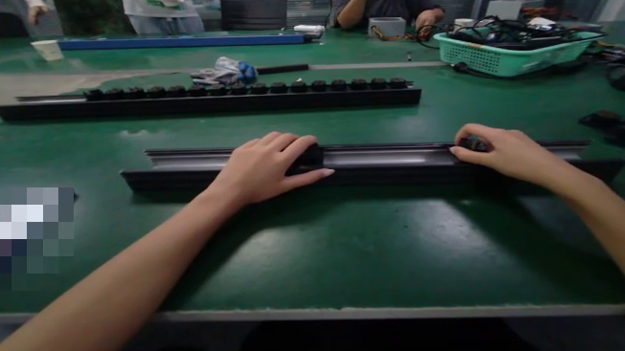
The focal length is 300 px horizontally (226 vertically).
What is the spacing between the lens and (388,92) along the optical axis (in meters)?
0.604

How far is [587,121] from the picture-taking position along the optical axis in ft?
1.616

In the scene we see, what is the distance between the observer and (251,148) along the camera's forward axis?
0.359 meters

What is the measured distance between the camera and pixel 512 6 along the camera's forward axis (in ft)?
3.272

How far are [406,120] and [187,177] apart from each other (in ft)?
1.342

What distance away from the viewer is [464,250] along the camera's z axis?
0.324m

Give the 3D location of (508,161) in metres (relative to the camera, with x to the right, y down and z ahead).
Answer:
(0.208, -0.019, 0.310)

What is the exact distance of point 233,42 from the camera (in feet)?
3.824

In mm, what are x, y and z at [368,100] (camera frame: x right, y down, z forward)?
(120, -216, 615)

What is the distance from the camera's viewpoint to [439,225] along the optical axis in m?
0.348

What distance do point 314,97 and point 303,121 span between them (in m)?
0.083

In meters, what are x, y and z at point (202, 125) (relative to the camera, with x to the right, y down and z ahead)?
(-0.217, -0.133, 0.587)

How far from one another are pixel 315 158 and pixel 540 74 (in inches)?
30.61

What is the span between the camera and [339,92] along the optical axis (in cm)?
60.3

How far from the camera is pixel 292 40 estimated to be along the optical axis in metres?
1.128
